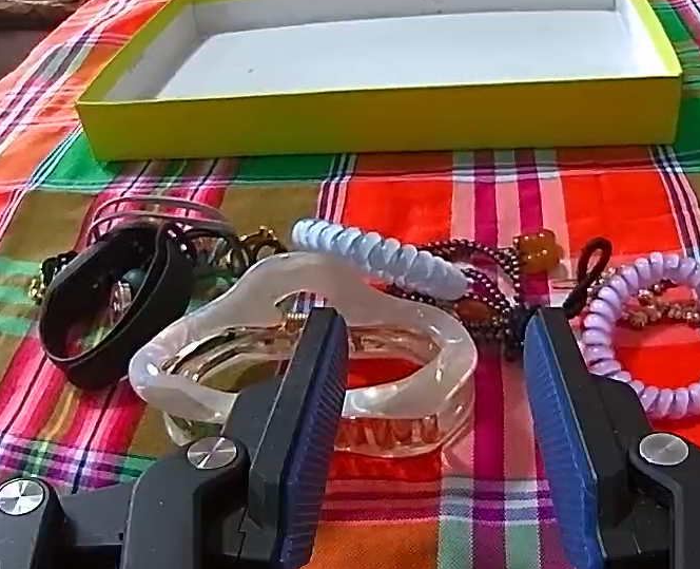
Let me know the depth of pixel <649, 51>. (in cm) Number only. 26.7
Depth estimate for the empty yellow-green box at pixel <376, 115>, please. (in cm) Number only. 25.7
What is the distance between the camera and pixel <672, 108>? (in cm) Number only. 23.2
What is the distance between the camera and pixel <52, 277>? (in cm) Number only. 23.7
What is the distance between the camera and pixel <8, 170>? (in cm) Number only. 31.2
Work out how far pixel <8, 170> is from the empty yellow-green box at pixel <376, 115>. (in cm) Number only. 20.4
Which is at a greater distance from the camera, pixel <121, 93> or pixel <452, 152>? pixel <121, 93>
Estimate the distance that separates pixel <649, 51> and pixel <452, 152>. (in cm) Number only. 11.1
